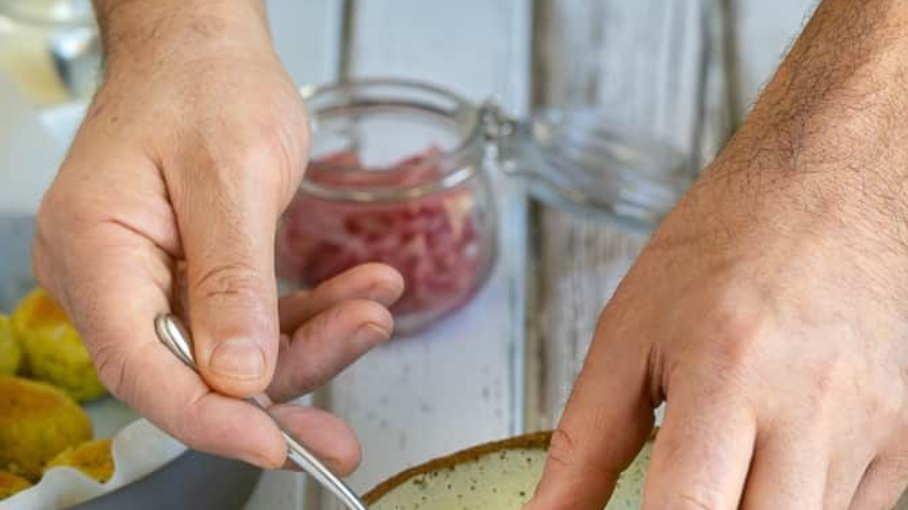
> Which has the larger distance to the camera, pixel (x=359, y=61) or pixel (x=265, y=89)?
pixel (x=359, y=61)
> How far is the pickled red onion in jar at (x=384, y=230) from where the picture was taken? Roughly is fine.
0.95 metres
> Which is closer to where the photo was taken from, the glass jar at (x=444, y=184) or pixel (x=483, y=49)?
the glass jar at (x=444, y=184)
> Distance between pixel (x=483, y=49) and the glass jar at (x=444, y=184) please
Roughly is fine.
0.19 metres
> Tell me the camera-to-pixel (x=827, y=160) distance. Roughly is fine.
0.75 metres
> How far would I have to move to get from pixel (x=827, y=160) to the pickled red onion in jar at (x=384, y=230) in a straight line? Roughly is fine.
0.23 metres
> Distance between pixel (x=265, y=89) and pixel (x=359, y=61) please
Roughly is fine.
0.29 metres
